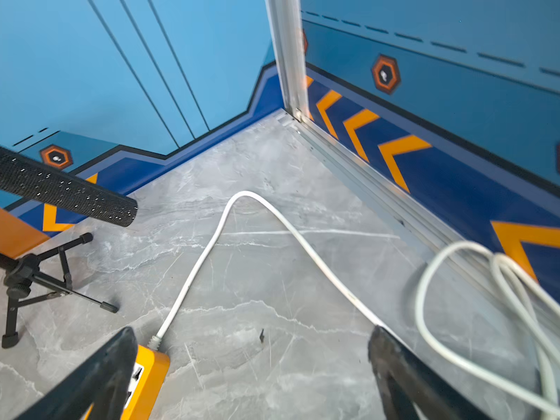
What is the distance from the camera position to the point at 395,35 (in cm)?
26.9

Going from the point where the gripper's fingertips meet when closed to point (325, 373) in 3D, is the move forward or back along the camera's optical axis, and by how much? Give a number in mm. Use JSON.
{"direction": "forward", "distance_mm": 138}

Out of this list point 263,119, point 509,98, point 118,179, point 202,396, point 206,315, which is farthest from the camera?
point 263,119

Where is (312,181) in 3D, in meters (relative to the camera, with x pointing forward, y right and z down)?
(0.371, 0.048, -0.041)

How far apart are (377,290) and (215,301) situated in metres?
0.188

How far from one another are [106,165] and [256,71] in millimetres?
341

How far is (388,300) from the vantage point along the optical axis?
26.2 centimetres

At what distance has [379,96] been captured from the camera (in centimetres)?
33.4

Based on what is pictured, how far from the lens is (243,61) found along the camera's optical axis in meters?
0.434

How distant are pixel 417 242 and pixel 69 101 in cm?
52.9

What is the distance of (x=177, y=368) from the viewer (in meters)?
0.254

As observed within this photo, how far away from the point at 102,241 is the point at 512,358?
0.535m

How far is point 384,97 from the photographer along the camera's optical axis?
0.327 meters

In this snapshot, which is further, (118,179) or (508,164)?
(118,179)

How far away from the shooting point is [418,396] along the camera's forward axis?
0.250 feet

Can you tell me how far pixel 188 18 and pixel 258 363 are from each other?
1.503 feet

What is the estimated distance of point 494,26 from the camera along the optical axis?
7.89 inches

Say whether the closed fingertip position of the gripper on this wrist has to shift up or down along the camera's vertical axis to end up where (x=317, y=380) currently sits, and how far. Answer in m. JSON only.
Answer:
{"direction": "down", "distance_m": 0.102}

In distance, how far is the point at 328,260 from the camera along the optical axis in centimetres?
29.7

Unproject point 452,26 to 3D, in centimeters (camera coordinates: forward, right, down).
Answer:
(22.2, 14.9, -14.9)

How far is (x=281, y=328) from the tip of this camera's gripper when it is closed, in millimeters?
181

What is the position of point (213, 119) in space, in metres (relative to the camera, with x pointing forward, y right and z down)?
(0.474, -0.140, -0.175)

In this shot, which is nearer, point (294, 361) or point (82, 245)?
point (294, 361)

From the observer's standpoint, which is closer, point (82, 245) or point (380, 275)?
point (380, 275)

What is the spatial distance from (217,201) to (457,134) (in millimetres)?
318

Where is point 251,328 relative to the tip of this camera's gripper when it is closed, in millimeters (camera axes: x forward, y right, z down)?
(171, -23, 76)

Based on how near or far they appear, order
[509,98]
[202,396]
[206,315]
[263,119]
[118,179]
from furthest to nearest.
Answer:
[263,119]
[118,179]
[206,315]
[202,396]
[509,98]
